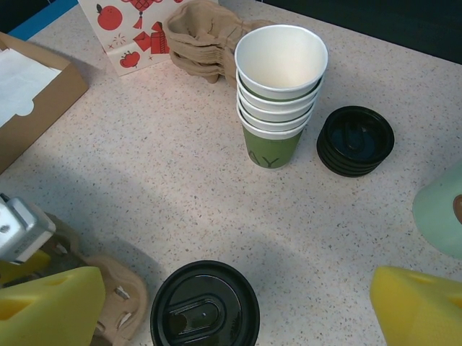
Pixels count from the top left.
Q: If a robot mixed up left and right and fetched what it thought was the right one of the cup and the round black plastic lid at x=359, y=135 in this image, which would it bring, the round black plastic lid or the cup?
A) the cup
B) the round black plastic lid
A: A
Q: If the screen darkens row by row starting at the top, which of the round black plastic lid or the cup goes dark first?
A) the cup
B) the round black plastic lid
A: A
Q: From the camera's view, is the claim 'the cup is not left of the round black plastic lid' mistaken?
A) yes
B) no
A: A
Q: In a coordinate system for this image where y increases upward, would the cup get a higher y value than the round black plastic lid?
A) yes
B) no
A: A
